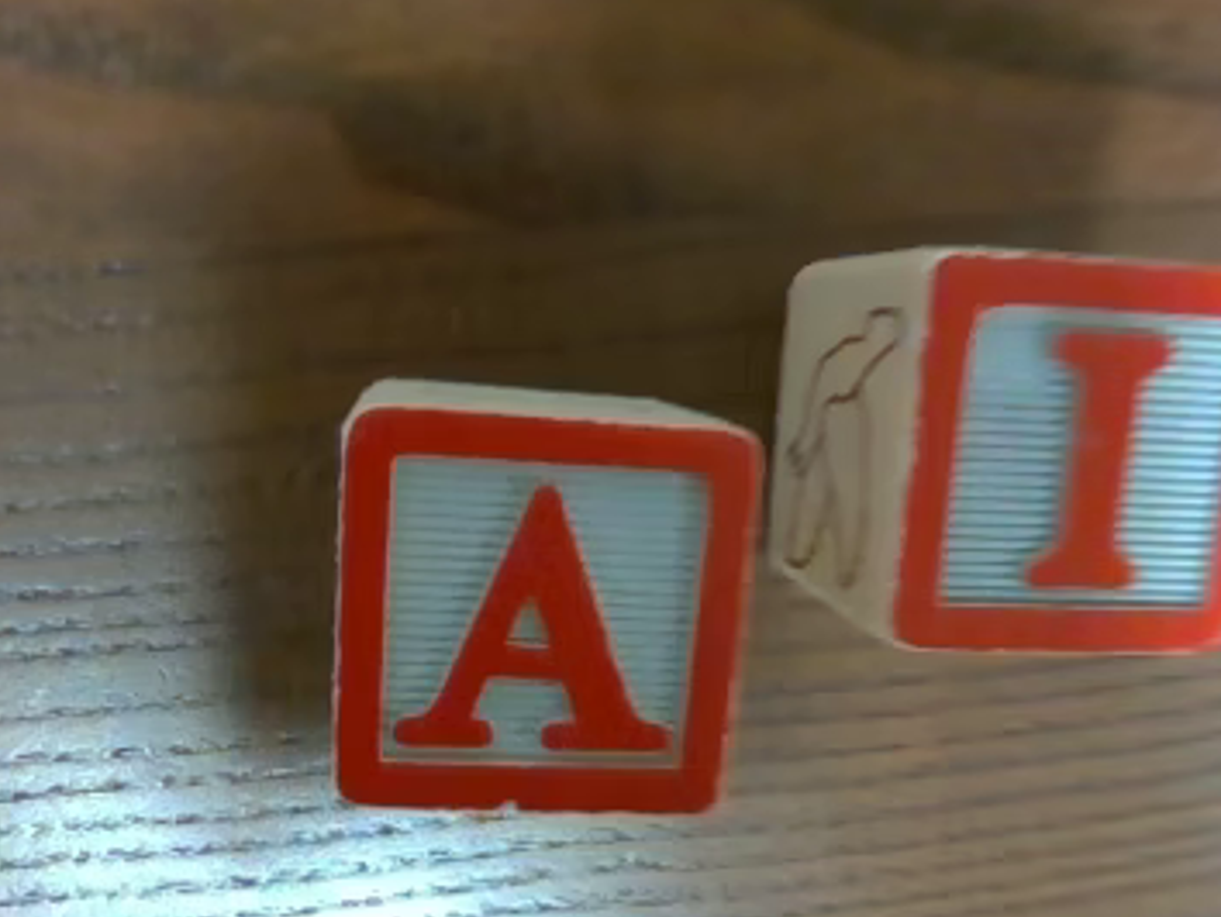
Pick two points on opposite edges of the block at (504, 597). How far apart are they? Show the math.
Actual size ≈ 3.0 cm
Edge pixels: (340, 591), (744, 607)
Size in the image = √((744 - 340)² + (607 - 591)²) = 404 px
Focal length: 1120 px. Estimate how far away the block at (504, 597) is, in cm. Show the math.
Distance = focal length · actual size / size in the image = 1120 · 3.0 / 404 = 8.3 cm
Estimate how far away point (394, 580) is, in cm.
8.1
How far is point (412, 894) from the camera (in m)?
0.119
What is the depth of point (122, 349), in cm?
10.2
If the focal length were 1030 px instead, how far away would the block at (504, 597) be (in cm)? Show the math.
Distance = focal length · actual size / size in the image = 1030 · 3.0 / 404 = 7.6 cm
